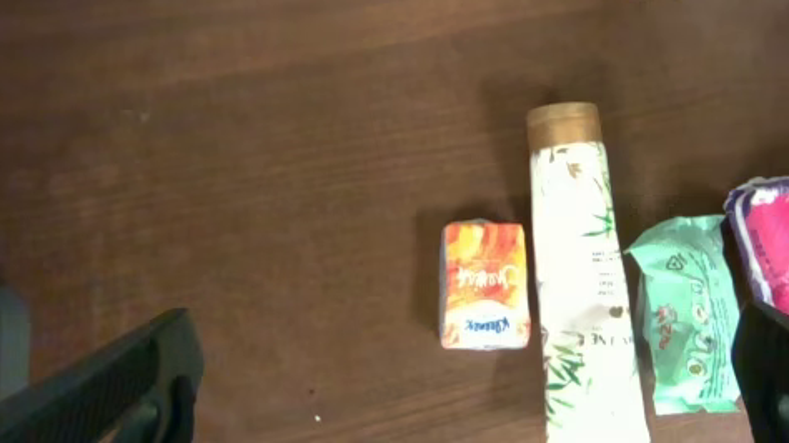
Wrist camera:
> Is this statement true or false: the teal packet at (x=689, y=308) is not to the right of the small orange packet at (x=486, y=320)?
False
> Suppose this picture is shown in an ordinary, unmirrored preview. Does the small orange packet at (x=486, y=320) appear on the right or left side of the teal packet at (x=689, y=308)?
Left
